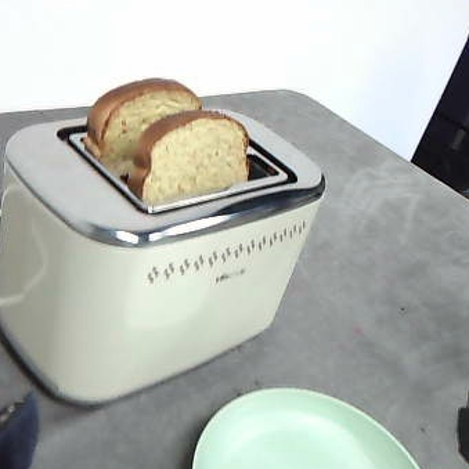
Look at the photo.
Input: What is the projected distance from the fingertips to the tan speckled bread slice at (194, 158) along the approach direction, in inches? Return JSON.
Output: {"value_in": 13.7}
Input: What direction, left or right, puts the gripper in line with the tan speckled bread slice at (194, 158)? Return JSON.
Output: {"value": "left"}
